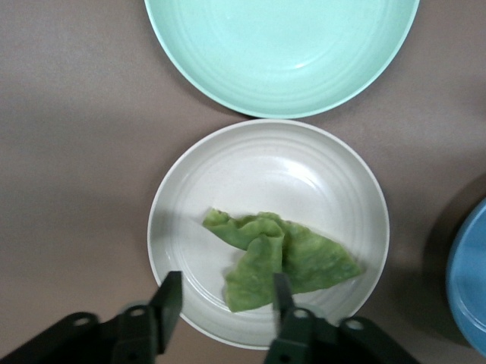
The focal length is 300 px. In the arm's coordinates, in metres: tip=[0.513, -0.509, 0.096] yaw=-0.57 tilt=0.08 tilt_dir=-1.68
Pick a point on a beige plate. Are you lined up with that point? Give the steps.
Beige plate: pixel (335, 170)
Where the gripper would land: (229, 241)
Error right in the picture ≈ 0.087 m
Error up in the picture ≈ 0.061 m
Picture right, in the arm's axes = (cos(yaw), sin(yaw)) = (cos(-0.57), sin(-0.57)) = (0.842, -0.540)
Picture up, in the arm's axes = (-sin(yaw), cos(yaw)) = (0.540, 0.842)
Move = error right · picture right + error up · picture up = 0.087 · (0.842, -0.540) + 0.061 · (0.540, 0.842) = (0.106, 0.004) m
Goal = tip + move = (0.513, -0.509) + (0.106, 0.004) = (0.619, -0.505) m
Distance to move = √(0.106² + 0.004²) = 0.106 m
Lined up (within 0.02 m)? 0.106 ≥ 0.02, so no
